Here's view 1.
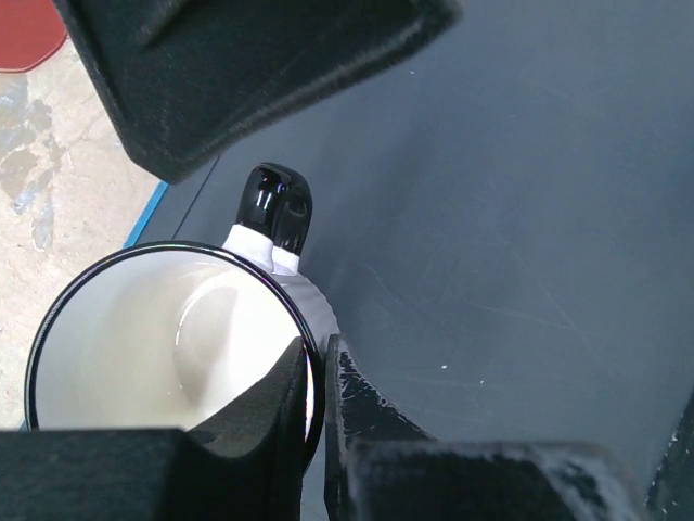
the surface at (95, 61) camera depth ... 78 millimeters
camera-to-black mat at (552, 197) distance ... 242 millimeters
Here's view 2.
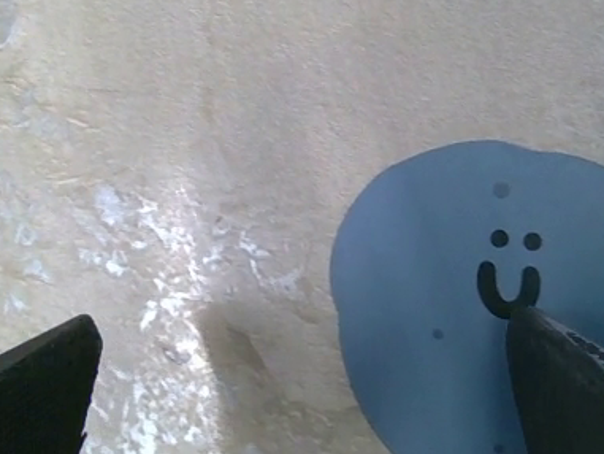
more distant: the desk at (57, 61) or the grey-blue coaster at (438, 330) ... the desk
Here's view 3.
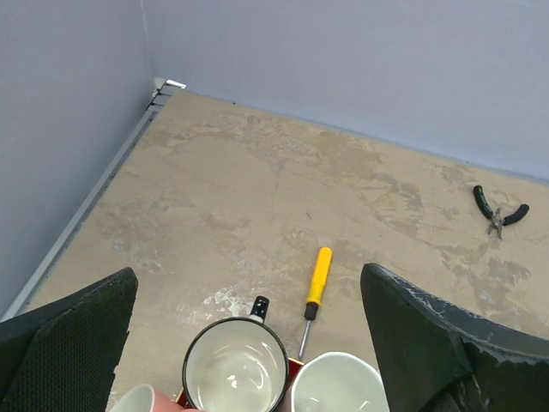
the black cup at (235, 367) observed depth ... 351 millimeters
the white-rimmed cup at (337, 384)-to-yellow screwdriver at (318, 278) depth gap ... 138 millimeters
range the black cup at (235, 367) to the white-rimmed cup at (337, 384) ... 99 millimeters
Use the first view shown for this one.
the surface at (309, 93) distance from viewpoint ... 72 millimeters
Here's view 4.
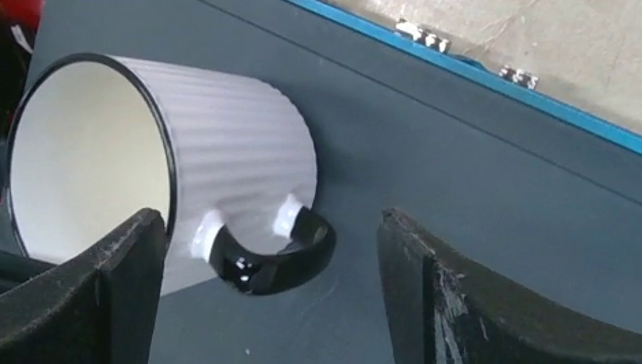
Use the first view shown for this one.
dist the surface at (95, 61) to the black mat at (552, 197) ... 222 millimeters
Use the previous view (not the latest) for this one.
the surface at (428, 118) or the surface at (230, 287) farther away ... the surface at (428, 118)
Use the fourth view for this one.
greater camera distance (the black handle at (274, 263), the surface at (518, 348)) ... the black handle at (274, 263)
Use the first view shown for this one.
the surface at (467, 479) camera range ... 31 millimeters
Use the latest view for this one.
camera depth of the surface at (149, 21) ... 298 millimeters
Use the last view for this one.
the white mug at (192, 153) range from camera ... 186 millimeters
